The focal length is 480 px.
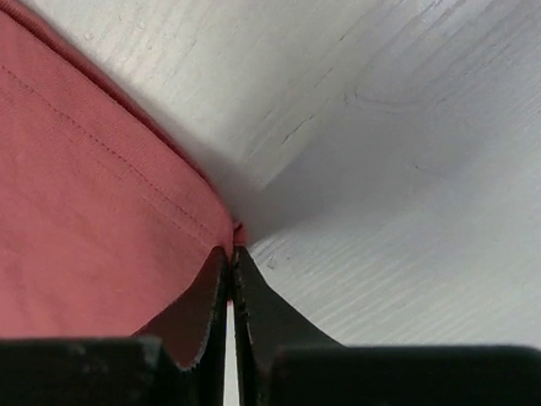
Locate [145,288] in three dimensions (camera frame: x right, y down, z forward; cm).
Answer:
(-4.5, 3.1, 17.0)

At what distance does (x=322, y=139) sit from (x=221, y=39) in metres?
0.037

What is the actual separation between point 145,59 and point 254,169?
0.141 feet

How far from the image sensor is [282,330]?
86mm

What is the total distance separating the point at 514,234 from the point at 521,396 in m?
0.120

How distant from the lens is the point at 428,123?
0.126 metres

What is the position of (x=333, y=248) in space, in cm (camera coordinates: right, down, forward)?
(1.9, 1.4, 15.2)

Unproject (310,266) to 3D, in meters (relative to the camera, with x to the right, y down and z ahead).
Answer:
(0.013, 0.020, 0.157)

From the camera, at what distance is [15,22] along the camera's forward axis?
0.122 metres

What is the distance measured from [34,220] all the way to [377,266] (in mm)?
114

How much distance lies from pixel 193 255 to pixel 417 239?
7.0cm

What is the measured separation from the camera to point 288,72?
12.3 centimetres

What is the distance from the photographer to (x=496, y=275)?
150 mm

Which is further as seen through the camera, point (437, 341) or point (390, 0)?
point (437, 341)

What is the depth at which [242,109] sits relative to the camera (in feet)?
0.427

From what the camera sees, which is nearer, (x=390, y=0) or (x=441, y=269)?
(x=390, y=0)

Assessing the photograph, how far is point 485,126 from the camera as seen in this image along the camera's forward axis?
12.5 centimetres

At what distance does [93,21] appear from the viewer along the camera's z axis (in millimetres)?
122

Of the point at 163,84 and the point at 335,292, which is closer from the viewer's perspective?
the point at 163,84

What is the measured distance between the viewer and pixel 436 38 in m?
0.115

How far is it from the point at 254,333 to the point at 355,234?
0.071 meters

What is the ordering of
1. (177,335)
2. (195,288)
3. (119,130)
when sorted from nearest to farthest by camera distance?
1. (177,335)
2. (195,288)
3. (119,130)

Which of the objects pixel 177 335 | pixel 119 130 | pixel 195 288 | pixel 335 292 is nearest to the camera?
pixel 177 335
